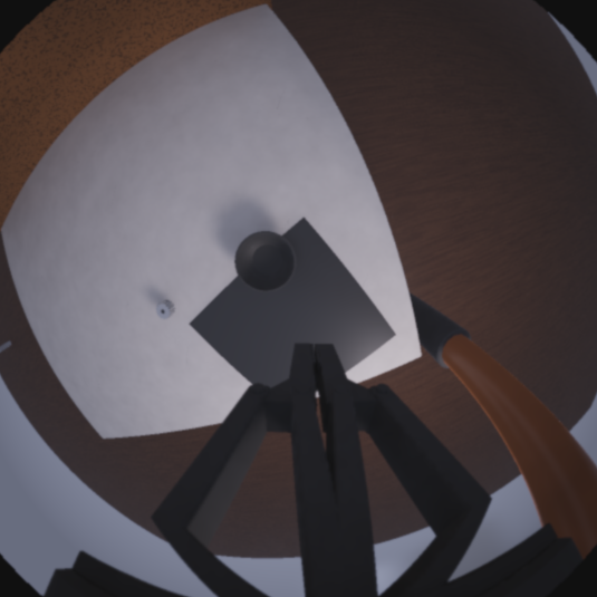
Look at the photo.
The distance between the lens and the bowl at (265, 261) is 37.2 cm.
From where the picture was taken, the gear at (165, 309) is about 37.5 cm away.
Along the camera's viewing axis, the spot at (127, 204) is 34.0 cm out.
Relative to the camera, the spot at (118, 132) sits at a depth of 29.4 cm.
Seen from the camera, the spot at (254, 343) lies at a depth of 41.6 cm.
